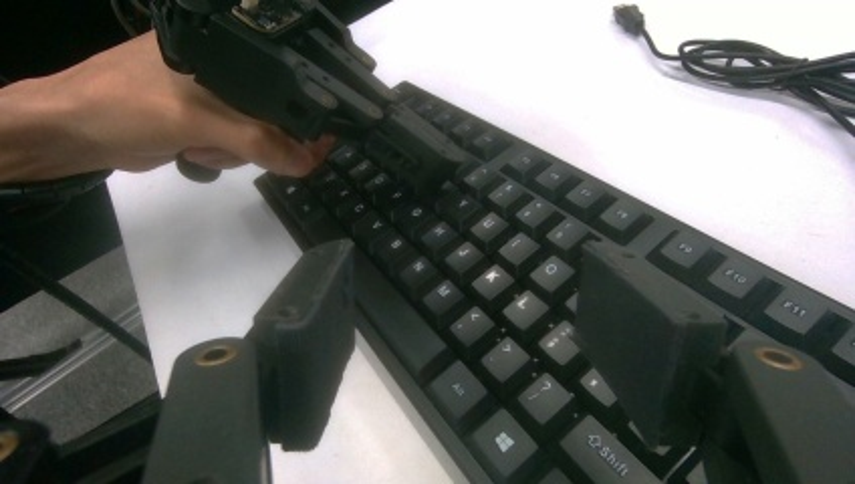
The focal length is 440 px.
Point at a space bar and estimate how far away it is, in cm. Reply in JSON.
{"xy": [422, 351], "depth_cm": 17.0}
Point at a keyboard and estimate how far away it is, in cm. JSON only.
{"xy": [470, 255], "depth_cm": 19.2}
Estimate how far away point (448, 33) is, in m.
0.39
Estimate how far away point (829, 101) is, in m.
0.22
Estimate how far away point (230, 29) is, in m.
0.17
